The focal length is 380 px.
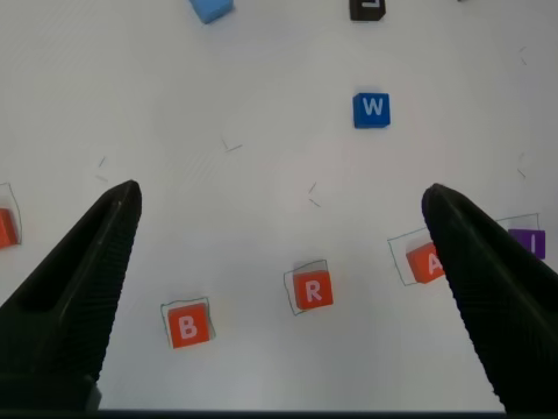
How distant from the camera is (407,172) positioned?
372 mm

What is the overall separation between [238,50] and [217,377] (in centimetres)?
28.7

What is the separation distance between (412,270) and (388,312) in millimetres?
46

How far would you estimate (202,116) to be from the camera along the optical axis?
1.060 feet

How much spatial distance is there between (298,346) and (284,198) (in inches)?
5.20

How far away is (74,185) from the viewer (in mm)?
294

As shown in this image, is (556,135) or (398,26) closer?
(398,26)

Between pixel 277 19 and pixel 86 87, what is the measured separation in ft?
0.591

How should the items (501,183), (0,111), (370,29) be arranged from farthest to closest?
(501,183) > (370,29) > (0,111)

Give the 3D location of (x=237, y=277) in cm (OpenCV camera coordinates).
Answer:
(-3.6, 5.9, 32.5)

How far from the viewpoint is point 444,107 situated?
1.265 ft

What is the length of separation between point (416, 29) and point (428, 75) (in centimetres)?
4.7

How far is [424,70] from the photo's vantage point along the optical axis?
38.2cm

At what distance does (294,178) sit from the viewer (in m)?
0.342

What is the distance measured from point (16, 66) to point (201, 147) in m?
0.162

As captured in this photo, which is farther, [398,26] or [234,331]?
[398,26]

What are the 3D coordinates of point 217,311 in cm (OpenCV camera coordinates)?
(-5.3, 8.7, 31.9)

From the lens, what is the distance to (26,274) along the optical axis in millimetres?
281

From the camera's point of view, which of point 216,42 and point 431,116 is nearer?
point 216,42

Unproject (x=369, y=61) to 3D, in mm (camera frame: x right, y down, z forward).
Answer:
(86, -142, 366)

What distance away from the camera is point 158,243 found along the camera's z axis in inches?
12.17

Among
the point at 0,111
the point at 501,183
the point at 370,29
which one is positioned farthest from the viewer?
the point at 501,183

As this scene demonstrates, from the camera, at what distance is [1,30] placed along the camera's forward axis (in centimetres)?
28.5
